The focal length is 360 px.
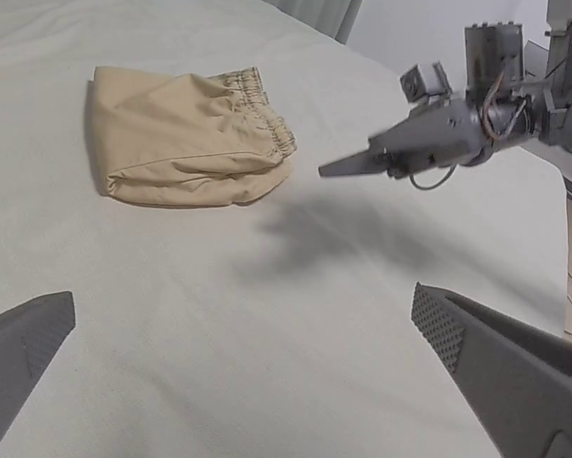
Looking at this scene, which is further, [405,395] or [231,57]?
[231,57]

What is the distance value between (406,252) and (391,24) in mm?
2010

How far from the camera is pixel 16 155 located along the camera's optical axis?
304 mm

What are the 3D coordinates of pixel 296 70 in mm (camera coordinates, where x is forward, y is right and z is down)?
(815, 31, -374)

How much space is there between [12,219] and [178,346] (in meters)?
0.174

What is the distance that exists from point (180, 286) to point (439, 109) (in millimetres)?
261

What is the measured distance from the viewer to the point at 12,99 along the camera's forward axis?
0.353m

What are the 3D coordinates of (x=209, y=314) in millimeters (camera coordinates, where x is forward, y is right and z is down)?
(296, -60, 70)

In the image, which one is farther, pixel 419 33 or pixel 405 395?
pixel 419 33

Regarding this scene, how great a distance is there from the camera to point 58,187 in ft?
1.006

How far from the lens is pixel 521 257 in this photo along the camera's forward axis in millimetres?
542

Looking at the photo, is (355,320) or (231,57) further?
(231,57)

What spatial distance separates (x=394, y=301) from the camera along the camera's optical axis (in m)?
0.384

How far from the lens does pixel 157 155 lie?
1.098ft

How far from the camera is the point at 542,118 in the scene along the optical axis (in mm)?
307

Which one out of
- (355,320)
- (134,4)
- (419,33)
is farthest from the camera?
(419,33)

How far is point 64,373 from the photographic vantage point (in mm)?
214

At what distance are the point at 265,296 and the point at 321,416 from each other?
110mm

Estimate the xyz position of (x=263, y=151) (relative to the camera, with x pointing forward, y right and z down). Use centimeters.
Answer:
(41.7, -2.6, -8.9)

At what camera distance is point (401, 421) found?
0.940 ft

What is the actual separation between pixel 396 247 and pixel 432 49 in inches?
77.75

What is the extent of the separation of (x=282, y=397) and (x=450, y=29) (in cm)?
222.5

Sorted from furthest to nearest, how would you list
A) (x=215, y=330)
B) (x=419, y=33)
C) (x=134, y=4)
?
(x=419, y=33) → (x=134, y=4) → (x=215, y=330)
